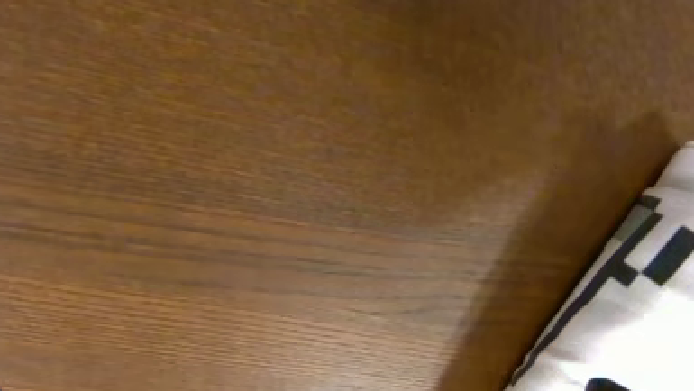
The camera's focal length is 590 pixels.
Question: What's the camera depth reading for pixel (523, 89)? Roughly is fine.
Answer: 26 cm.

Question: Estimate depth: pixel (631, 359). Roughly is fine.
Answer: 27 cm.

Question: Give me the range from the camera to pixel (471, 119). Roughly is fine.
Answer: 25 cm.

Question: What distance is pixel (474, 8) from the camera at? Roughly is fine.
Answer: 24 cm.

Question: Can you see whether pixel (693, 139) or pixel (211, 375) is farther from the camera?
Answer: Pixel (693, 139).

